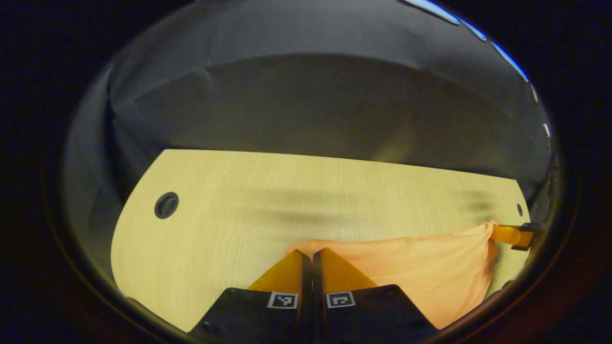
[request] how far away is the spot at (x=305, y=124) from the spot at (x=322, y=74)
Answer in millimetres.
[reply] Roughly 87 millimetres
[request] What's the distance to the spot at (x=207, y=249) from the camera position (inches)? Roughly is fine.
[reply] Roughly 7 inches
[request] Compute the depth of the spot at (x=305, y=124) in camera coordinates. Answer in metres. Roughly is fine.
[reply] Roughly 0.23 metres
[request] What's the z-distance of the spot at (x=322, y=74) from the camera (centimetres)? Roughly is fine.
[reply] Roughly 16 centimetres
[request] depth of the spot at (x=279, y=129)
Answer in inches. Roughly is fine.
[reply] Roughly 9 inches
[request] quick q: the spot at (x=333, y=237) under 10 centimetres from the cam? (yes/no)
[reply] No
